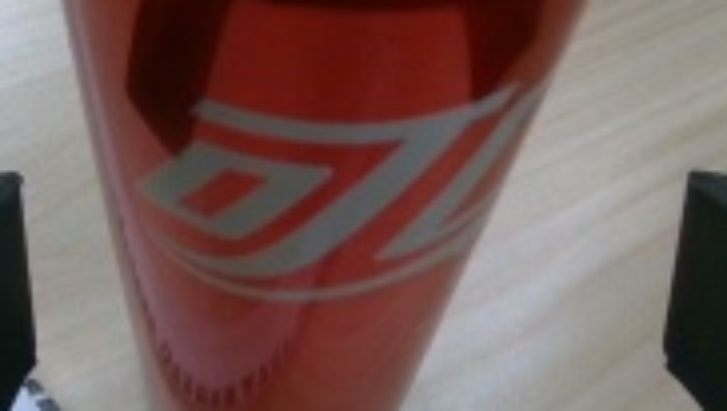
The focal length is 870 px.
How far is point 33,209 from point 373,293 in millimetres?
128

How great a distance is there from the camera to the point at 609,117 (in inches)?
9.72

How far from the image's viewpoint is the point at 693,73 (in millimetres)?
260

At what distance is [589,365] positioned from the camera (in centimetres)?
20.5

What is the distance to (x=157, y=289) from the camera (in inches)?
4.60

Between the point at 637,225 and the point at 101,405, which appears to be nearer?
the point at 101,405

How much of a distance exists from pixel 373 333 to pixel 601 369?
0.336ft

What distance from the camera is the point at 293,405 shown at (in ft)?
0.447

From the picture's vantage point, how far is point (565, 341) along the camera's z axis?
207 millimetres

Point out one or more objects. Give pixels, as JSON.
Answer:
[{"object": "upright red can", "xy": [333, 85]}]

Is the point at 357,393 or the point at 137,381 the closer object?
the point at 357,393

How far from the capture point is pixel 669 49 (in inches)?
10.41

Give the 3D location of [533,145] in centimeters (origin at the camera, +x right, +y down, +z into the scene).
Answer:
(4.5, -1.6, 23.8)

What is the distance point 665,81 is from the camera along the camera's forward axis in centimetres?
25.7

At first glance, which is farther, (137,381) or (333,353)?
(137,381)

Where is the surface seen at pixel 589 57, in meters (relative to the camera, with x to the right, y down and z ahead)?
(0.065, -0.044, 0.259)

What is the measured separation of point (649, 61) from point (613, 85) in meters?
0.016

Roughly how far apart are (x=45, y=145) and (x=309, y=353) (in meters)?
0.127
